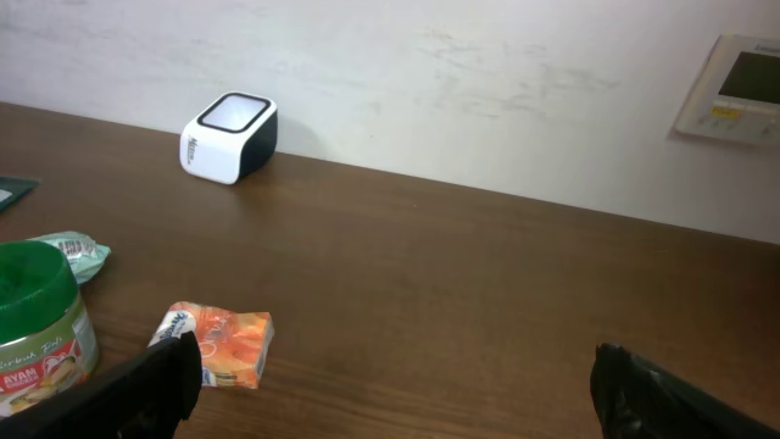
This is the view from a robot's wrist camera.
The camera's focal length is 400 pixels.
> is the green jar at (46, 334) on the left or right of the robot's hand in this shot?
left
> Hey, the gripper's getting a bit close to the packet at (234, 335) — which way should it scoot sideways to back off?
right
